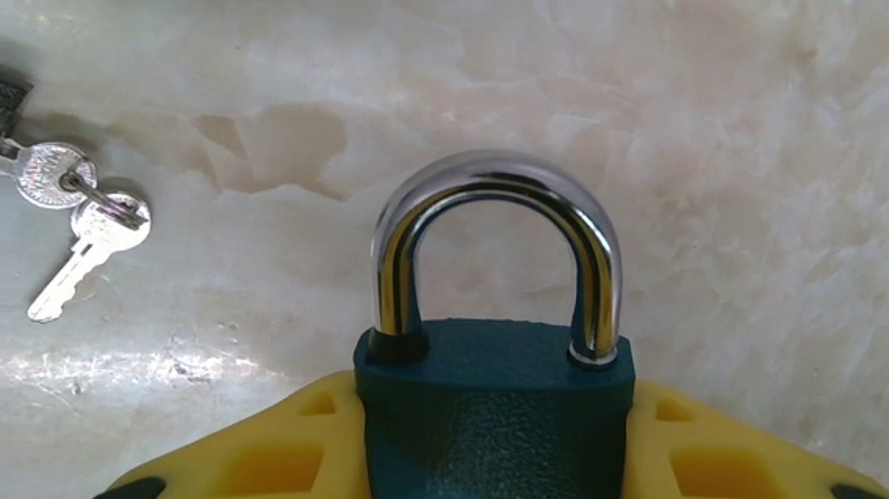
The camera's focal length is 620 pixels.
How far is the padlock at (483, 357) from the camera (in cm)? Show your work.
True span ~ 3.7 cm
Edge pixels: (354, 357), (631, 357)
Span in the image = 631 - 354 = 277 px
Distance from the camera = focal length * true span / span in the image = 620 * 3.7 / 277 = 8.3 cm
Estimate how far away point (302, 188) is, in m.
0.179
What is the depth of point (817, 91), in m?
0.273
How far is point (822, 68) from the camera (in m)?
0.270
